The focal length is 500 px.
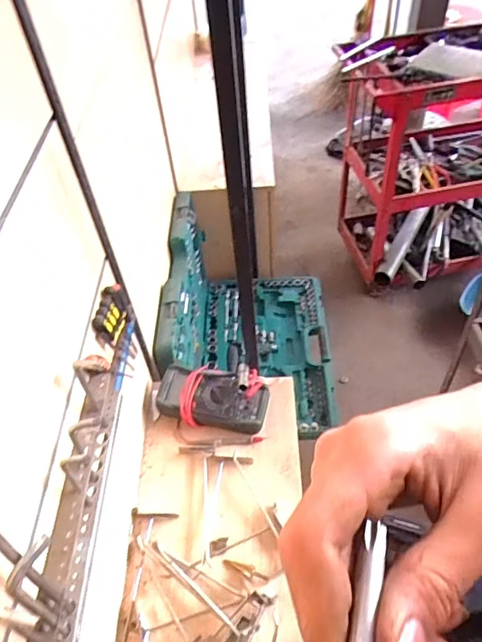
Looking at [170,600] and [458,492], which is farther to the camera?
[170,600]

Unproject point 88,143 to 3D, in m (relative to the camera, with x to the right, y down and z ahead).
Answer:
(-0.443, -0.514, 1.446)

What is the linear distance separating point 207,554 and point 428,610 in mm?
699

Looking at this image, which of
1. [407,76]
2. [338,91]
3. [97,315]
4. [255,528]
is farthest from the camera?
[338,91]

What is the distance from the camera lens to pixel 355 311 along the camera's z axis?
1.777m

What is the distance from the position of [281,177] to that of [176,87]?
117.8 centimetres

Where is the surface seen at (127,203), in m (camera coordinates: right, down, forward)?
(-0.366, -0.377, 1.601)

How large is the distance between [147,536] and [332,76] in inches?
93.88

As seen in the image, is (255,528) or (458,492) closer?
(458,492)

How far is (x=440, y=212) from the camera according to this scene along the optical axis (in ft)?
6.214

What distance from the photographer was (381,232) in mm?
1816

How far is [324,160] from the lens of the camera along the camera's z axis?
262.9 cm

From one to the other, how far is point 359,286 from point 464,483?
1.734 meters

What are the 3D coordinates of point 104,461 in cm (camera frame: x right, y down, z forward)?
(-17.4, 17.9, 63.4)

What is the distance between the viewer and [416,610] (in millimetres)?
146

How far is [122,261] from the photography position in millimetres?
1780

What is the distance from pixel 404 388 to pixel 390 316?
26.0 centimetres

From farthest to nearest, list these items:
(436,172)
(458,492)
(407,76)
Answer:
(436,172) → (407,76) → (458,492)

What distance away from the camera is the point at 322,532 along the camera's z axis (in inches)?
5.99

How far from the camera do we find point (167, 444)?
0.912 m

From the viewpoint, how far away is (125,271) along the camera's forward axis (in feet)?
6.021

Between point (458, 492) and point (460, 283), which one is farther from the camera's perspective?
point (460, 283)

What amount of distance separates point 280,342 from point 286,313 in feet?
0.395
